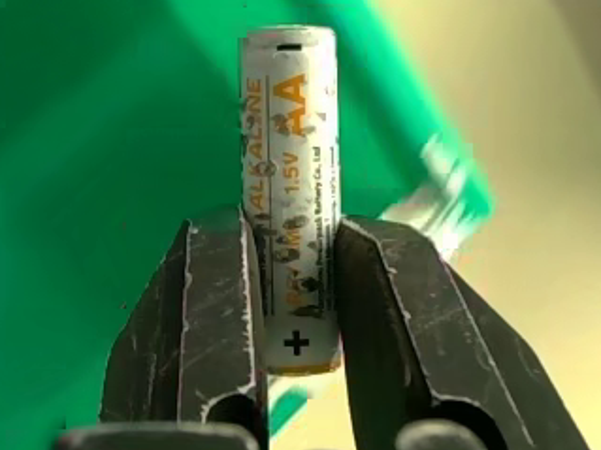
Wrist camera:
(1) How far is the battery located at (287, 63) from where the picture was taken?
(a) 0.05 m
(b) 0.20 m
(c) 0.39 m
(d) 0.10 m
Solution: d
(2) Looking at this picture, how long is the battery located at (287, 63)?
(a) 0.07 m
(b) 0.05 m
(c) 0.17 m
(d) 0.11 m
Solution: b
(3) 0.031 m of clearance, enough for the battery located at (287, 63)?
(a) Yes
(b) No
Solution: a
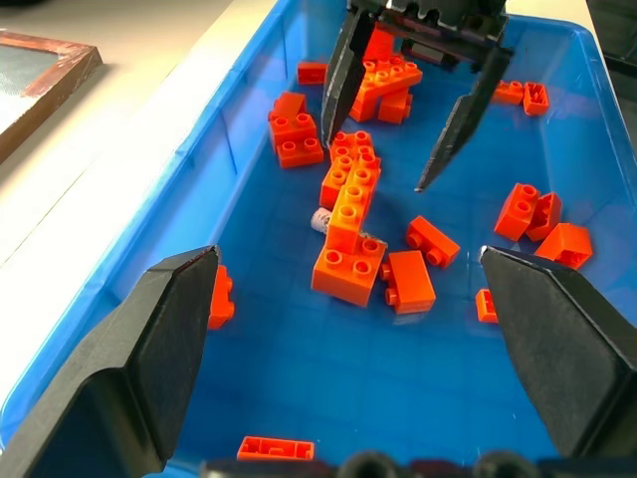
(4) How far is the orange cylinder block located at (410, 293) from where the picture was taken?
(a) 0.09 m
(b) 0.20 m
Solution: b
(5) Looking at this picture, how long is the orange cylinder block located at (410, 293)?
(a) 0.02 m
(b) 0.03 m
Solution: b
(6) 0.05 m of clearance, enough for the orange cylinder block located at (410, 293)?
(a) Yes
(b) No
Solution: a
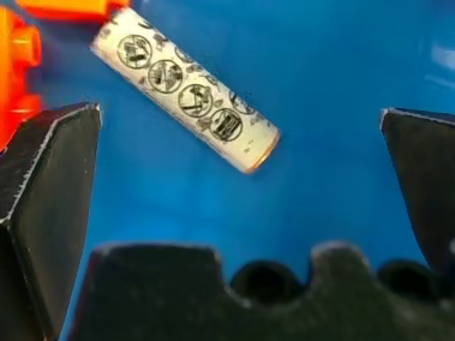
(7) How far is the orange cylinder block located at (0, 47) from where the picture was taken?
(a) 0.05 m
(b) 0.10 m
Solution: b
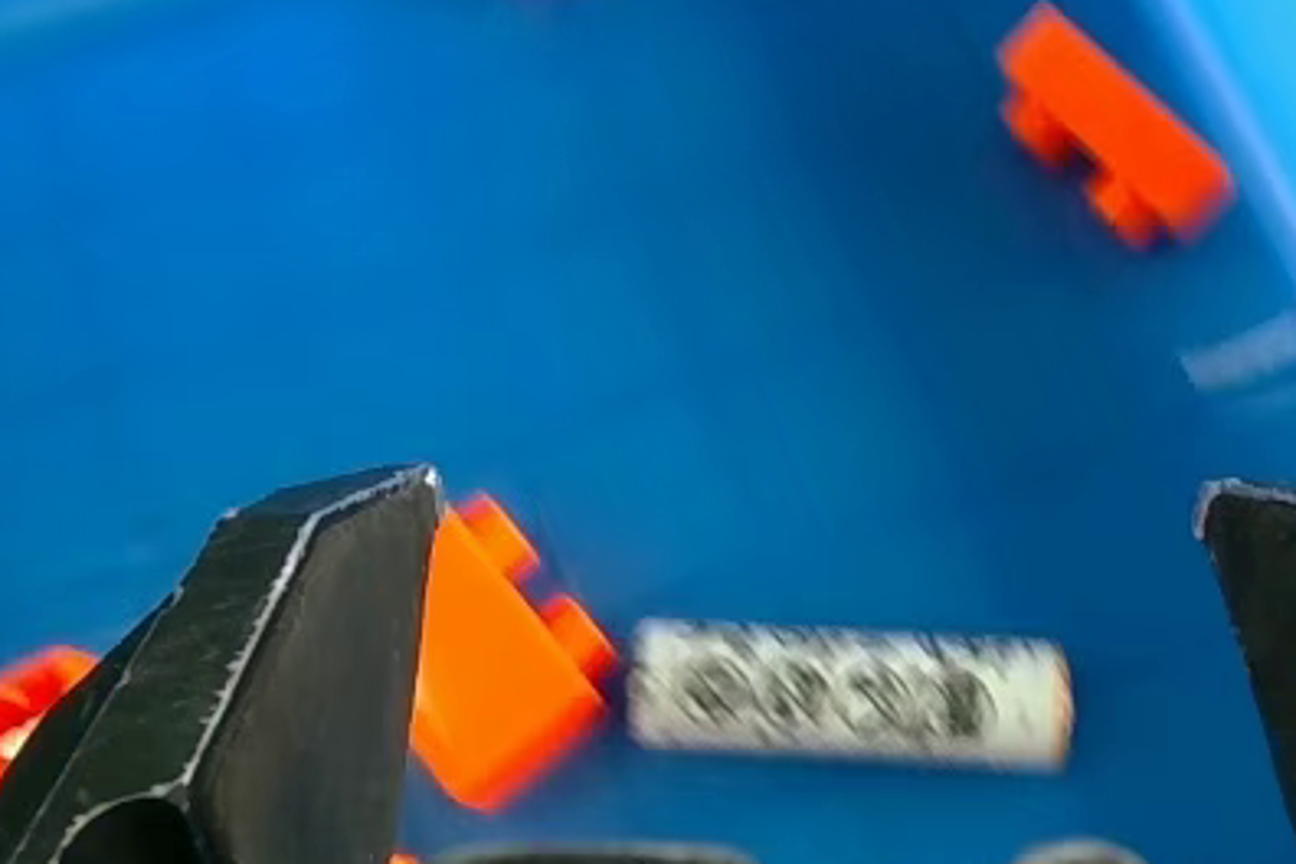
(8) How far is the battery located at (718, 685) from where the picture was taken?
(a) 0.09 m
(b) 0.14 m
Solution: b
